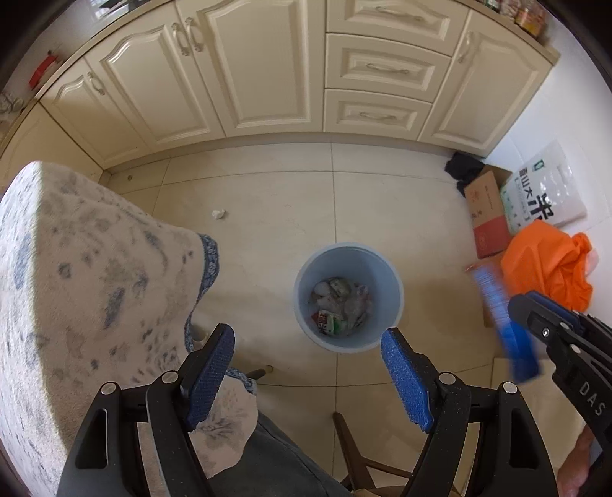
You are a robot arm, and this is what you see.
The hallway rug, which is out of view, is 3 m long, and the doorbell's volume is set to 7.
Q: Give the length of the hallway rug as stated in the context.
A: 3 m long
Q: What is the distance between the camera and the spot at <219, 213>?
A: Approximately 82.1 cm.
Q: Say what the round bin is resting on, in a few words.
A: On the tiled floor
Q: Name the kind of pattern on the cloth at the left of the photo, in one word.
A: Floral
Q: Are the camera and the point at <354, 85> less than 130 cm apart?
A: Yes.
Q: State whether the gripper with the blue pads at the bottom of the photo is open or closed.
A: The gripper is open.
